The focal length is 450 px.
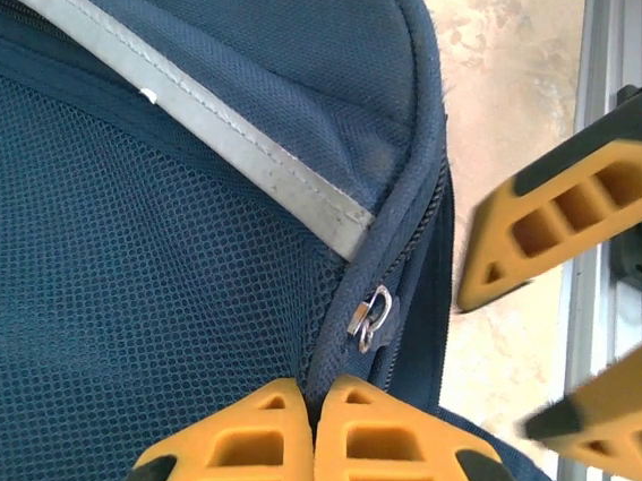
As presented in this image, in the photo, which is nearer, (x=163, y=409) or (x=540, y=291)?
(x=163, y=409)

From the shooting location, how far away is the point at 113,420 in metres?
0.130

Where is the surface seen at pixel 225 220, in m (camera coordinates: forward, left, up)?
(0.132, 0.028, 0.006)

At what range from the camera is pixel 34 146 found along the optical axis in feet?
0.531

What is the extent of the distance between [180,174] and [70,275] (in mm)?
52

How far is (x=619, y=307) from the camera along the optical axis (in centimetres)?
31.2

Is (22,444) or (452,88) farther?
(452,88)

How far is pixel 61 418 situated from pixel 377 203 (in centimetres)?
11.5

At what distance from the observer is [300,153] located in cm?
10.0

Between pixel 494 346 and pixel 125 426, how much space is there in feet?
0.706

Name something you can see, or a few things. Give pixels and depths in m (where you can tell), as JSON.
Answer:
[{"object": "backpack", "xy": [120, 264], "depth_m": 0.143}, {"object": "small metal zipper ring", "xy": [371, 315]}]

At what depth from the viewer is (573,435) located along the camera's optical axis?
117 millimetres

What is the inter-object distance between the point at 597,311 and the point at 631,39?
31.5cm

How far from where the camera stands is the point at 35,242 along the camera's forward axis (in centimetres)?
15.2

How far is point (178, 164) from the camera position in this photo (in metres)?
0.140

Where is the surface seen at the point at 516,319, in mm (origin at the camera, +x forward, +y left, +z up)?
(282, -124, -50)

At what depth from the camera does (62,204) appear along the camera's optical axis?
0.155m

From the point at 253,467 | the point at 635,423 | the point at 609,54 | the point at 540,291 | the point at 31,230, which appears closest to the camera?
the point at 253,467
